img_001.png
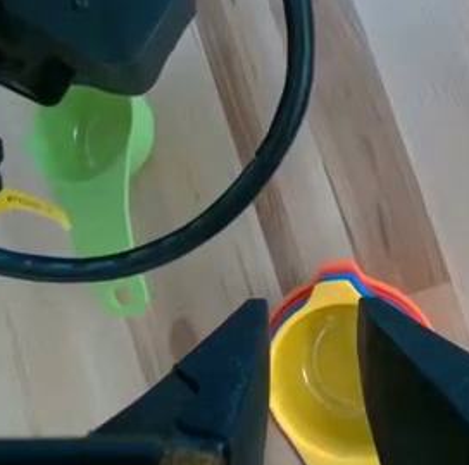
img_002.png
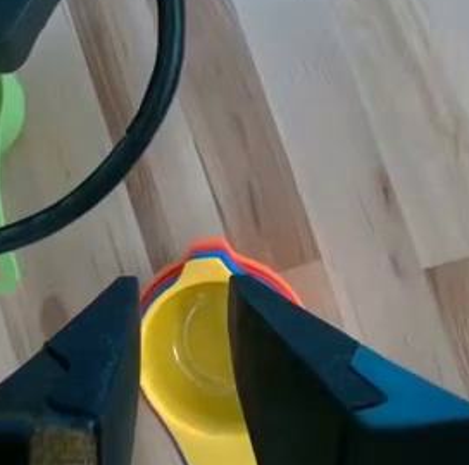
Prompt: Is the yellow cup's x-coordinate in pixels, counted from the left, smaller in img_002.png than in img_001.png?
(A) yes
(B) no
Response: A

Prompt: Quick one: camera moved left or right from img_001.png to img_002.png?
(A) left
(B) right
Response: B

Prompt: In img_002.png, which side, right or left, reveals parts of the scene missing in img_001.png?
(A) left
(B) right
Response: B

